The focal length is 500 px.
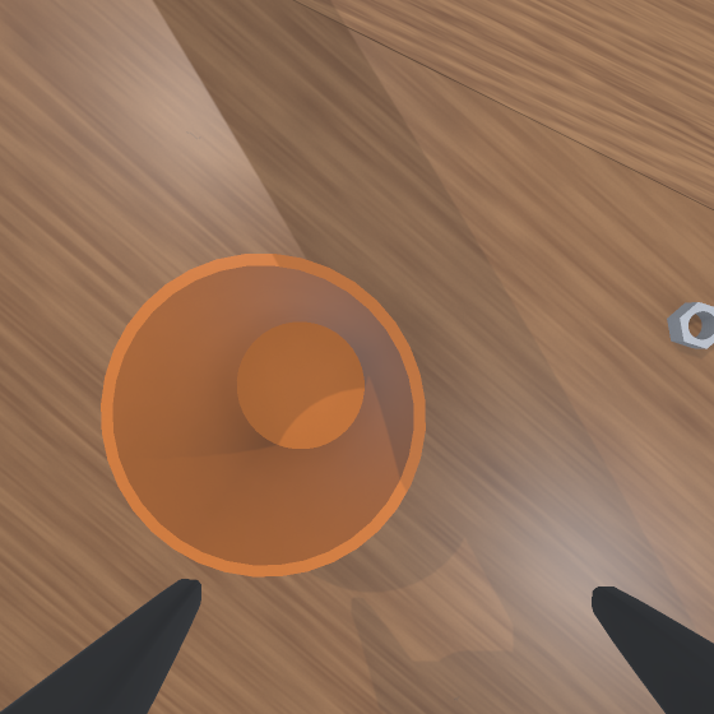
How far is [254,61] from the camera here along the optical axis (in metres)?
0.20

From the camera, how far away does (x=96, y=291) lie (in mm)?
204

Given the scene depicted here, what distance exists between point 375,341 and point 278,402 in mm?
70

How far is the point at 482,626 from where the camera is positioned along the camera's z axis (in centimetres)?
20.8

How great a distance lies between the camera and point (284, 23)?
198 millimetres

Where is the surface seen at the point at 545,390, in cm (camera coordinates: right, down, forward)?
(7.6, 1.4, 20.3)

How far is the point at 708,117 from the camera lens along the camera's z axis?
0.645ft

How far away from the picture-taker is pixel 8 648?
212mm

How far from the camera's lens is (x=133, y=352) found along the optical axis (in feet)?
0.42

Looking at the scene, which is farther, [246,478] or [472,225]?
[472,225]

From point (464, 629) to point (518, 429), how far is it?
0.285 ft

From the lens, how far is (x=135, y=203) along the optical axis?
0.663ft

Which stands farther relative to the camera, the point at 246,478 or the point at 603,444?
the point at 603,444

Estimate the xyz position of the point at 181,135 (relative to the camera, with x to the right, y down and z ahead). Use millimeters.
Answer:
(-70, -89, 200)

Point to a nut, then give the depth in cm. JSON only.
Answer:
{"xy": [682, 325], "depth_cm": 19.3}

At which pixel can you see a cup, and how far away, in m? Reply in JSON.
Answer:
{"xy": [263, 415], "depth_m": 0.201}

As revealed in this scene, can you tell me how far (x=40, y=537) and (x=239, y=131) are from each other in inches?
7.34

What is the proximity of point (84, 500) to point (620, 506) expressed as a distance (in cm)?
22.1
